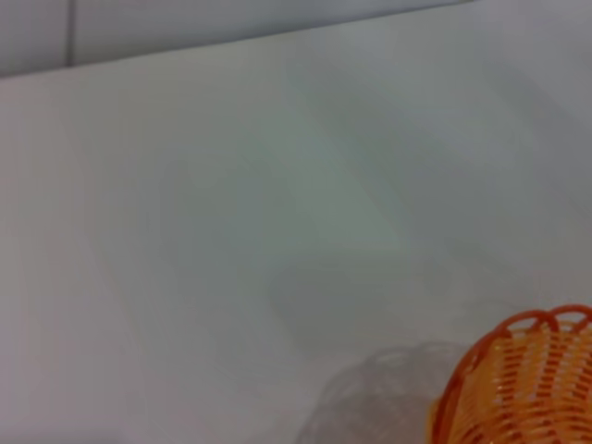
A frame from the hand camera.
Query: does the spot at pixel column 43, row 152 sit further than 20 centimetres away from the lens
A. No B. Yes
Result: B
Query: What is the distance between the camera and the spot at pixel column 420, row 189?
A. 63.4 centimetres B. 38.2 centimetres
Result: B
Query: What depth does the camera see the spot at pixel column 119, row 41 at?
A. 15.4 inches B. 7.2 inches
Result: A
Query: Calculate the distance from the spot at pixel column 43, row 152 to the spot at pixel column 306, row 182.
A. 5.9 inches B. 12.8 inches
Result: A
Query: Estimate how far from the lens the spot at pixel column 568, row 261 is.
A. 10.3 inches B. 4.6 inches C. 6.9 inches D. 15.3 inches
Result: D
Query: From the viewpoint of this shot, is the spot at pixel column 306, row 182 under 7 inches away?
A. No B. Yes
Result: A
